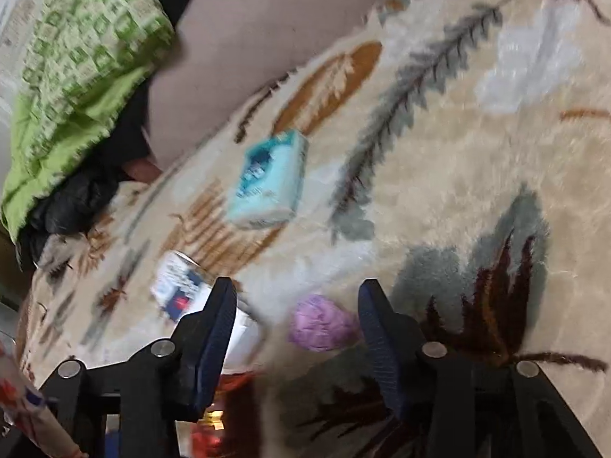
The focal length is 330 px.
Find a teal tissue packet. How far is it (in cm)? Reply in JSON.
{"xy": [266, 197], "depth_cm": 23.1}
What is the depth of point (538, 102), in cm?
13.4
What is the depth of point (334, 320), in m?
0.147
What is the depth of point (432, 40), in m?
0.237
